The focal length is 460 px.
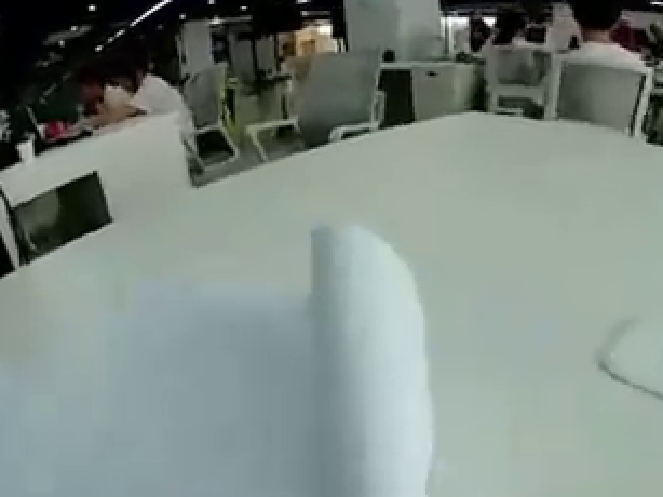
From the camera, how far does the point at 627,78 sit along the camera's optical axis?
1.440 m

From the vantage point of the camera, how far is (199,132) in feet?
7.882

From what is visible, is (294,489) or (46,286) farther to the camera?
(46,286)

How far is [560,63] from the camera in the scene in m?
1.586

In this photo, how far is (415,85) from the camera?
3.281 meters

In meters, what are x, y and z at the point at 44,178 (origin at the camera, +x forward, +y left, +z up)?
(1.502, 1.108, 0.318)

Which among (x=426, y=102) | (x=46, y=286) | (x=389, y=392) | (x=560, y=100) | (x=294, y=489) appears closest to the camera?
(x=389, y=392)

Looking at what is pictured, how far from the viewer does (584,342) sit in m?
0.194

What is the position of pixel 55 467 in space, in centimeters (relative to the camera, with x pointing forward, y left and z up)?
(15.8, 12.7, -9.0)

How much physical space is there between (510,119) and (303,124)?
5.327 feet

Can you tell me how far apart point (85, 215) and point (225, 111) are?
1077 millimetres

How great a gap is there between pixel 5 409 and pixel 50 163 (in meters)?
1.653

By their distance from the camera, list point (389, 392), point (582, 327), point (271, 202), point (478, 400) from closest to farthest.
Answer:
point (389, 392) < point (478, 400) < point (582, 327) < point (271, 202)

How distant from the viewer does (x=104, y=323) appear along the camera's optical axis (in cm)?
27.0

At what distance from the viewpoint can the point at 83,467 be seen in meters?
0.158

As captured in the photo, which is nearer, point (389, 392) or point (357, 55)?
point (389, 392)

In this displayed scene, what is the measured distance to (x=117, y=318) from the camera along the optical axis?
27.2 centimetres

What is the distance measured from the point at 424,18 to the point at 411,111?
3.675 metres

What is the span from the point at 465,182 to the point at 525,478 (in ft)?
1.127

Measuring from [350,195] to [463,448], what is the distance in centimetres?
30.5

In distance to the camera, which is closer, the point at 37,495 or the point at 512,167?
the point at 37,495

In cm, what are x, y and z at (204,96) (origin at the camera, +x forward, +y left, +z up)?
(251.3, 75.0, 91.4)

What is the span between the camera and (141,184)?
1773 millimetres
